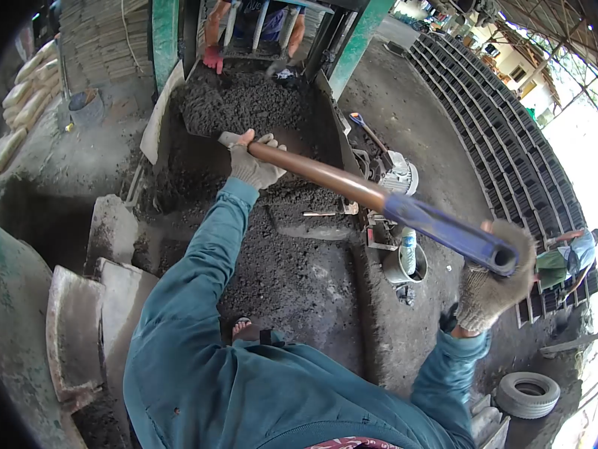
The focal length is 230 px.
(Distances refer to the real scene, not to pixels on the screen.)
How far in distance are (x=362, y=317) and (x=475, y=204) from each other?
190.3cm

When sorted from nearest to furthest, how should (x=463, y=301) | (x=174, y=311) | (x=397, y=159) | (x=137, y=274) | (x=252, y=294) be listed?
(x=463, y=301), (x=174, y=311), (x=137, y=274), (x=397, y=159), (x=252, y=294)

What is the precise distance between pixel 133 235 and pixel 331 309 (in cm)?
128.4

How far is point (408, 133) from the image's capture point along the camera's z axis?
2199 millimetres

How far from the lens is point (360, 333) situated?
1.350 metres

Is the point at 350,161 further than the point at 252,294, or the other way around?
the point at 252,294

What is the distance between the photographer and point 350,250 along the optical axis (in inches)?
62.00

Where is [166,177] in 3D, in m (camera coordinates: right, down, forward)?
(-0.370, -0.129, 0.552)

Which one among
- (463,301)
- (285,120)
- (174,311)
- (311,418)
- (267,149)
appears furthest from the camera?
(285,120)

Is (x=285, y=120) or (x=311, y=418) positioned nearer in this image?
(x=311, y=418)

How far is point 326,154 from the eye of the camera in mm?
759

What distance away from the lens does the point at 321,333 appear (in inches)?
51.98

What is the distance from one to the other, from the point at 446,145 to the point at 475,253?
2.919 m

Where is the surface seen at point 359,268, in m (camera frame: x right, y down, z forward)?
(0.399, 0.291, 1.465)

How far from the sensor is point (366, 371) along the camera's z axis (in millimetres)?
1256

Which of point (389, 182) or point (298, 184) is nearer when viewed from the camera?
point (298, 184)

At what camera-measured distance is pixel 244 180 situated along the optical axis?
1.499 ft

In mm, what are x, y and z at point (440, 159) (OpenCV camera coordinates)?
(1559, -739, 2139)

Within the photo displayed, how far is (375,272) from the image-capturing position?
1361mm

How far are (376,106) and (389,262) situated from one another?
72.53 inches

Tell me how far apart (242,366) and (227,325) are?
1125 mm

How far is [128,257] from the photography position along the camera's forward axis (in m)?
0.939

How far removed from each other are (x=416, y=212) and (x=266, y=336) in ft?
1.228
